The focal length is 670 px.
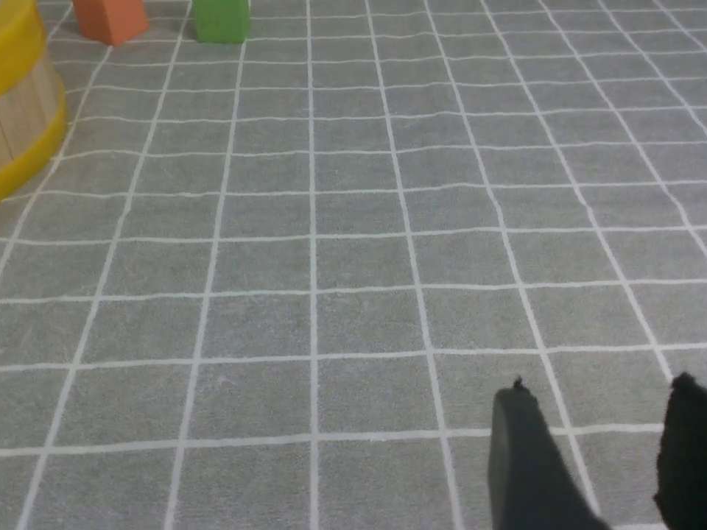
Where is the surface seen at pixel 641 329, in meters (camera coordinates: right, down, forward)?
(0.126, 0.028, 0.296)

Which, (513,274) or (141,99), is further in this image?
(141,99)

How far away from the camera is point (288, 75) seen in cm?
47.0

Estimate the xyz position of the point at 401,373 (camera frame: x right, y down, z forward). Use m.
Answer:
(0.020, 0.045, 0.274)

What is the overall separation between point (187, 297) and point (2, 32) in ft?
0.54

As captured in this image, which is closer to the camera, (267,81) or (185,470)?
(185,470)

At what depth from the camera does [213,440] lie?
248mm

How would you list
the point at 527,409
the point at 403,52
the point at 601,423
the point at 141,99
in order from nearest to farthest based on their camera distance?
the point at 527,409 → the point at 601,423 → the point at 141,99 → the point at 403,52

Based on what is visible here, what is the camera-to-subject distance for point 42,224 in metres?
0.34

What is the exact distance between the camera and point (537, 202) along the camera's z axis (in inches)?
14.29

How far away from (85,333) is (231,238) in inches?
3.35

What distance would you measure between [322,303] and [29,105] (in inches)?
7.80

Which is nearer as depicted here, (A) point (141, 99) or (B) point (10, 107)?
(B) point (10, 107)

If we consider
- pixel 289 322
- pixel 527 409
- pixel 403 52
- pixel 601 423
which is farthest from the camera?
pixel 403 52

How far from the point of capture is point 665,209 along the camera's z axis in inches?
14.16

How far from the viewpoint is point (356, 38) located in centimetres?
51.4

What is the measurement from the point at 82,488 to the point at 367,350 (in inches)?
4.74

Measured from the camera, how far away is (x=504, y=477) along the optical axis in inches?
3.45

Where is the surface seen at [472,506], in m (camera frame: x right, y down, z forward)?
(0.041, 0.084, 0.232)

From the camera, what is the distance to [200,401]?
262 millimetres

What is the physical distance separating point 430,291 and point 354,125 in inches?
6.00

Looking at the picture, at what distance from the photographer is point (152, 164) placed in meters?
0.39

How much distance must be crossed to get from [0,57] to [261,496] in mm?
254
